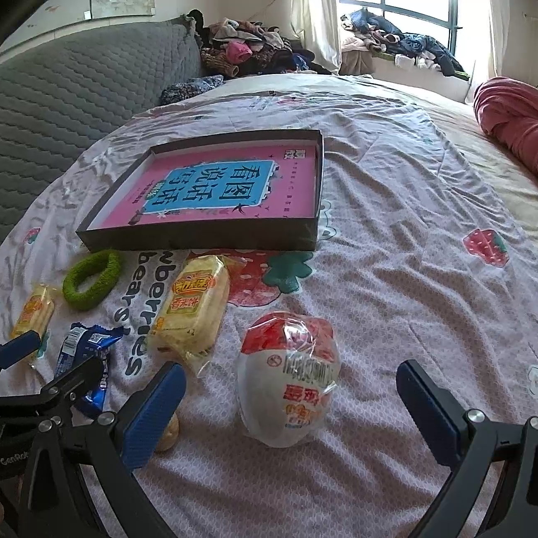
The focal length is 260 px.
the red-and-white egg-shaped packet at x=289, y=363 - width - 0.046 meters
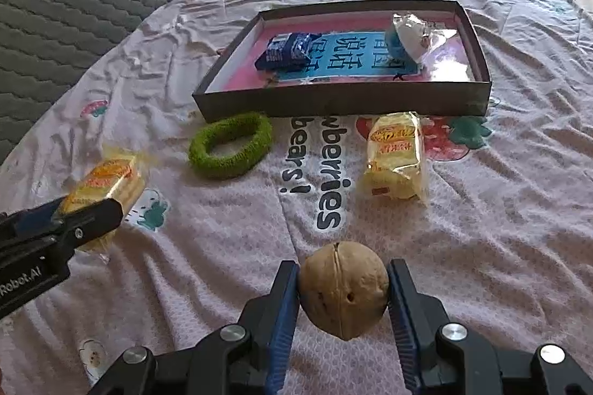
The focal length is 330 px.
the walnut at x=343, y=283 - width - 0.031 meters
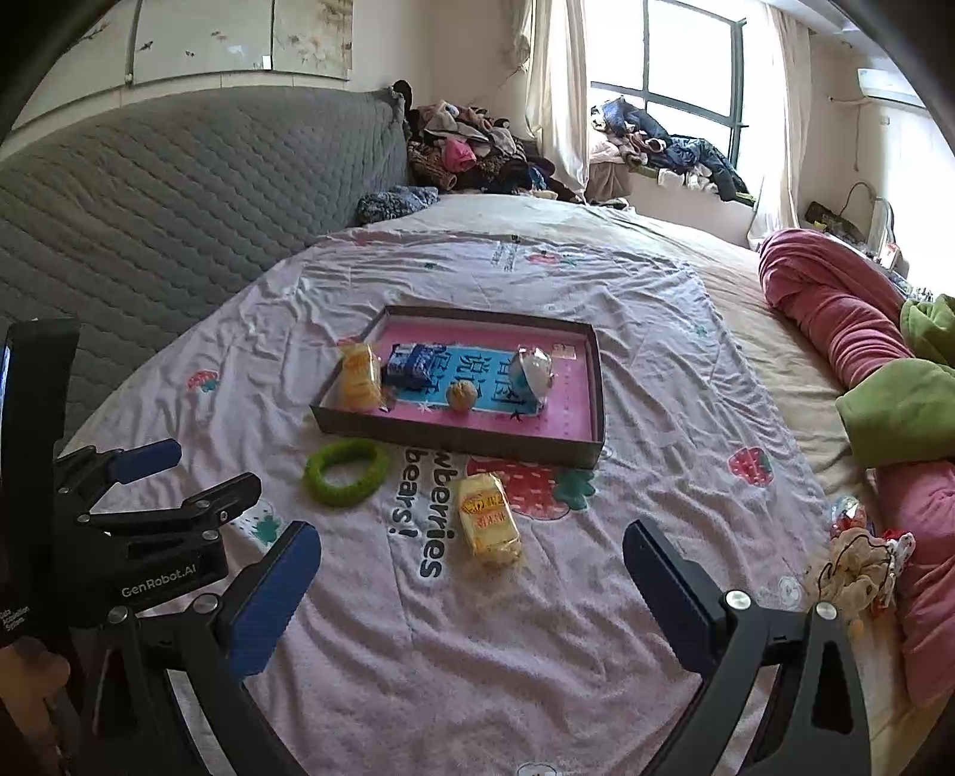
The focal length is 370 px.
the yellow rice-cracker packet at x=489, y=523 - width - 0.038 meters
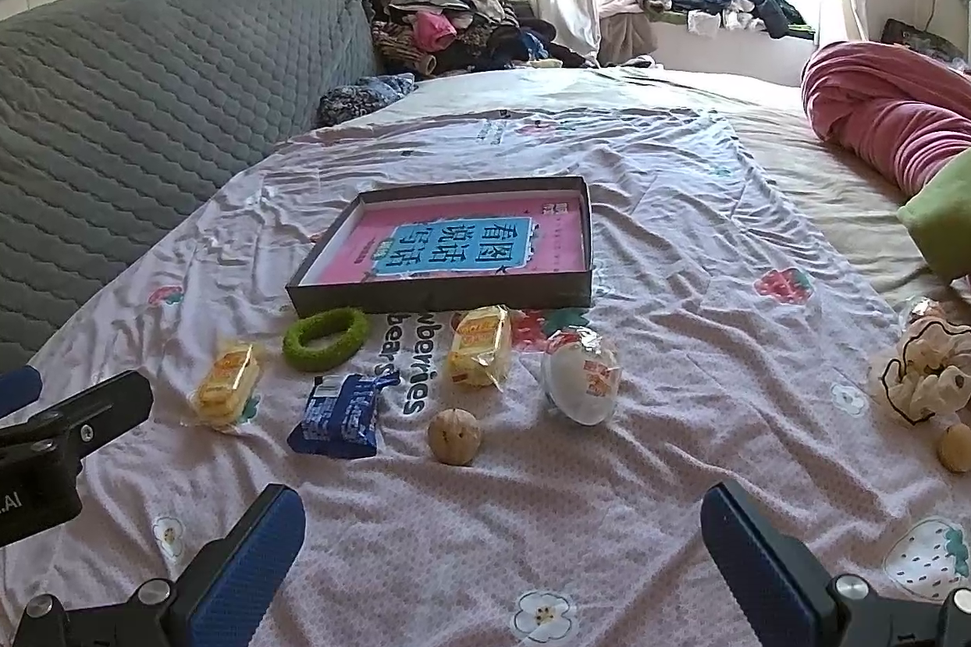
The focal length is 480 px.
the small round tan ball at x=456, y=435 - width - 0.033 meters
